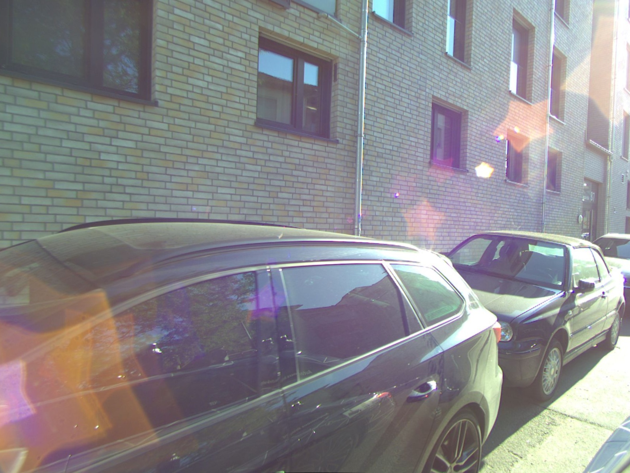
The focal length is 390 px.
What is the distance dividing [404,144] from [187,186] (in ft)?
13.2

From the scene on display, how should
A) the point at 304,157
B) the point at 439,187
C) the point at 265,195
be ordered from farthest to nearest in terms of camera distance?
the point at 439,187 → the point at 304,157 → the point at 265,195

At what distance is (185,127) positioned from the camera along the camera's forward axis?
15.0 feet

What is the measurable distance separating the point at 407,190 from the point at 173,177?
13.7 ft

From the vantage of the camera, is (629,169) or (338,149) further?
(629,169)

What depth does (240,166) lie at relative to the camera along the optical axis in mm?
5042

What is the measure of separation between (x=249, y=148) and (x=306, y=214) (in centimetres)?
125

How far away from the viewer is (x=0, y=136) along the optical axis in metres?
3.57

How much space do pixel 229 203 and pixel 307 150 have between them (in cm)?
146

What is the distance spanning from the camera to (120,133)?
13.7 feet

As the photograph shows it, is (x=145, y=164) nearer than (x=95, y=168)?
No

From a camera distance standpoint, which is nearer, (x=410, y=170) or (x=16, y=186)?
(x=16, y=186)

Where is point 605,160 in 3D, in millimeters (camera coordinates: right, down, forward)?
(11429, -2886, 15280)

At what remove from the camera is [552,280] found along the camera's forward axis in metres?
3.95

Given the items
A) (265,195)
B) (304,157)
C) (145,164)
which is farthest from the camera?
(304,157)

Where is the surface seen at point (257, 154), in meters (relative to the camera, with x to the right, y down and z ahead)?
(-0.76, -1.05, 5.19)

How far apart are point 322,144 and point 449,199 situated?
346cm

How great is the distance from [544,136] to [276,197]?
30.7ft

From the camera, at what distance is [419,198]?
290 inches

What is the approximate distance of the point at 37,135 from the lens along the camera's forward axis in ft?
12.2

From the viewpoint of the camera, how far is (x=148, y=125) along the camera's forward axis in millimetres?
4349

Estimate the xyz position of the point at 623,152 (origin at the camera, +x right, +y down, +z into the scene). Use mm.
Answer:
(13346, -3488, 16761)

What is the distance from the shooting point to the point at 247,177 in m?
5.09
